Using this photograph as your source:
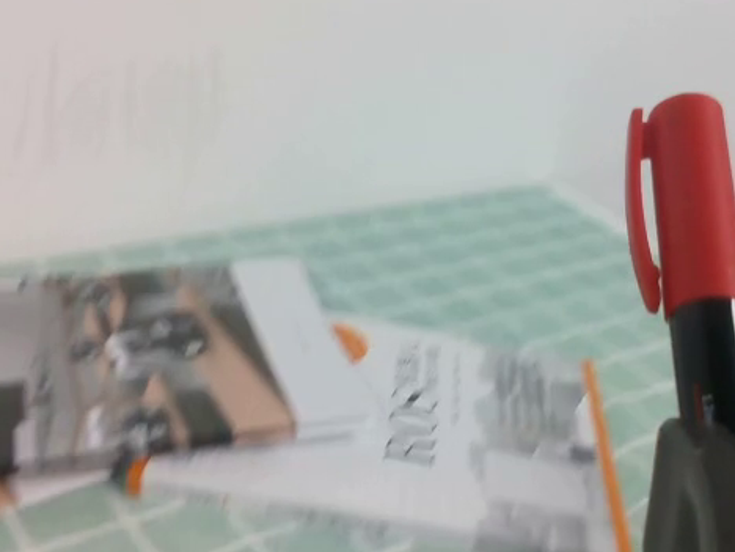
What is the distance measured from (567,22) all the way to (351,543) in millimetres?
562

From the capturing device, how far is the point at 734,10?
3.214 ft

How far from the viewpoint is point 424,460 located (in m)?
0.534

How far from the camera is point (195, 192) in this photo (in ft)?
2.471

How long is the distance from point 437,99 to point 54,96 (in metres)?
0.326

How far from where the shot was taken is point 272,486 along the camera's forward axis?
1.639ft

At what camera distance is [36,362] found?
54.7cm

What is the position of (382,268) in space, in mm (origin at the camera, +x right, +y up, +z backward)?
(12, 6, -754)

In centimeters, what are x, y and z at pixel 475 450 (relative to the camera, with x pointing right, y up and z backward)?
(6.2, -10.1, -54.8)

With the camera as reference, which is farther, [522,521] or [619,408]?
[619,408]

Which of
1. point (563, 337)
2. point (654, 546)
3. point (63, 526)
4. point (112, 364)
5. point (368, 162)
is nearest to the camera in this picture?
point (654, 546)

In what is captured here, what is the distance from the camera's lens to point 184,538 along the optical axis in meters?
0.469

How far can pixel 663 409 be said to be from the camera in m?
0.629

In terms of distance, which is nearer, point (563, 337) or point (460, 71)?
point (563, 337)

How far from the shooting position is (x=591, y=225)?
90.6 cm

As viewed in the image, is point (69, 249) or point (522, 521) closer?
point (522, 521)

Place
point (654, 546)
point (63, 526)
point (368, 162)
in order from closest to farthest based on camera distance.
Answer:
point (654, 546) < point (63, 526) < point (368, 162)

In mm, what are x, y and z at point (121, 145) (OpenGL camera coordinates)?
(-179, 95, -703)

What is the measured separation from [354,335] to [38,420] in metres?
0.219

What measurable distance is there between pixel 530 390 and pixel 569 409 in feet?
0.092

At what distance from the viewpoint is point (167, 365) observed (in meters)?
0.560

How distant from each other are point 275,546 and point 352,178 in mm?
416

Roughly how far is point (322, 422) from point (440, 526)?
0.295ft
